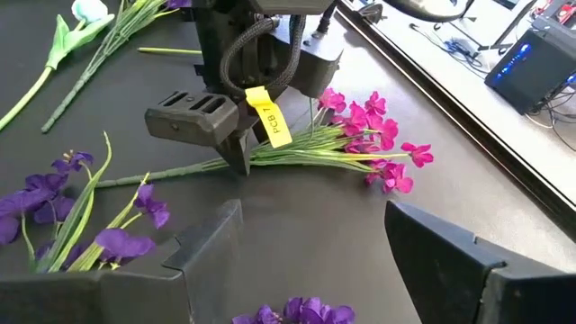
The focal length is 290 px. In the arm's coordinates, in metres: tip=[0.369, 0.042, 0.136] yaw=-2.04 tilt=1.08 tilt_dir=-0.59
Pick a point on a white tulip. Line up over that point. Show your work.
White tulip: pixel (94, 13)
Spot straight below the gripper: (267, 309)
Error right in the picture ≈ -0.243 m
Error up in the picture ≈ 0.324 m
Picture right, in the arm's axes = (cos(yaw), sin(yaw)) = (cos(-2.04), sin(-2.04)) = (-0.452, -0.892)
Picture up, in the arm's axes = (-sin(yaw), cos(yaw)) = (0.892, -0.452)
Move = error right × picture right + error up × picture up = -0.243 × (-0.452, -0.892) + 0.324 × (0.892, -0.452) = (0.399, 0.070) m
Goal = tip + move = (0.369, 0.042) + (0.399, 0.070) = (0.768, 0.112) m
Distance to move = √(0.399² + 0.070²) = 0.405 m
Lined up before moving (within 0.02 m)? 0.405 ≥ 0.02, so no
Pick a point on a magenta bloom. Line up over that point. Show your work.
Magenta bloom: pixel (423, 157)
Spot straight below the gripper: (267, 309)
Error right in the picture ≈ 0.148 m
Error up in the picture ≈ 0.143 m
Picture right, in the arm's axes = (cos(yaw), sin(yaw)) = (cos(-2.04), sin(-2.04)) = (-0.452, -0.892)
Picture up, in the arm's axes = (-sin(yaw), cos(yaw)) = (0.892, -0.452)
Move = error right × picture right + error up × picture up = 0.148 × (-0.452, -0.892) + 0.143 × (0.892, -0.452) = (0.061, -0.197) m
Goal = tip + move = (0.369, 0.042) + (0.061, -0.197) = (0.430, -0.155) m
Distance to move = √(0.061² + (-0.197)²) = 0.206 m
Lined up before moving (within 0.02 m)? 0.206 ≥ 0.02, so no
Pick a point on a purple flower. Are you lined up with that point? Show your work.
Purple flower: pixel (153, 207)
Spot straight below the gripper: (267, 309)
Error right in the picture ≈ -0.090 m
Error up in the picture ≈ 0.054 m
Picture right, in the arm's axes = (cos(yaw), sin(yaw)) = (cos(-2.04), sin(-2.04)) = (-0.452, -0.892)
Picture up, in the arm's axes = (-sin(yaw), cos(yaw)) = (0.892, -0.452)
Move = error right × picture right + error up × picture up = -0.090 × (-0.452, -0.892) + 0.054 × (0.892, -0.452) = (0.089, 0.056) m
Goal = tip + move = (0.369, 0.042) + (0.089, 0.056) = (0.458, 0.098) m
Distance to move = √(0.089² + 0.056²) = 0.105 m
Lined up (within 0.02 m)? 0.105 ≥ 0.02, so no
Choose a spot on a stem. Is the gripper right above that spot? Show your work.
Stem: pixel (22, 103)
Spot straight below the gripper: (267, 309)
Error right in the picture ≈ -0.247 m
Error up in the picture ≈ 0.167 m
Picture right, in the arm's axes = (cos(yaw), sin(yaw)) = (cos(-2.04), sin(-2.04)) = (-0.452, -0.892)
Picture up, in the arm's axes = (-sin(yaw), cos(yaw)) = (0.892, -0.452)
Move = error right × picture right + error up × picture up = -0.247 × (-0.452, -0.892) + 0.167 × (0.892, -0.452) = (0.261, 0.145) m
Goal = tip + move = (0.369, 0.042) + (0.261, 0.145) = (0.630, 0.187) m
Distance to move = √(0.261² + 0.145²) = 0.299 m
Lined up (within 0.02 m)? 0.299 ≥ 0.02, so no
